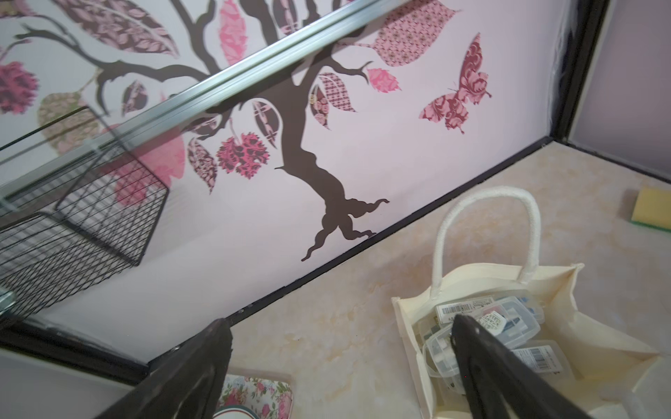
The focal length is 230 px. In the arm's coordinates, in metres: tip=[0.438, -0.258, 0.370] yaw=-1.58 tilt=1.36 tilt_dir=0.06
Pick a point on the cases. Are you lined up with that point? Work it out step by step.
Cases: pixel (490, 315)
Going straight down, the gripper lands: below the image
Gap right in the image ≈ 0.118 m
Gap up in the image ≈ 0.101 m
Image right, in the arm's axes = (cos(yaw), sin(yaw)) = (cos(-1.58), sin(-1.58)) = (-0.009, -1.000)
Image up, in the arm's axes = (-sin(yaw), cos(yaw)) = (1.000, -0.009)
Move = gap right × image right + gap up × image up = 0.118 × (-0.009, -1.000) + 0.101 × (1.000, -0.009) = (0.100, -0.119) m
Goal = tip + move = (0.438, -0.258) + (0.100, -0.119) = (0.538, -0.377) m
Length of the move = √(0.100² + (-0.119)²) = 0.155 m
Lined up (within 0.02 m)? 0.155 ≥ 0.02, so no
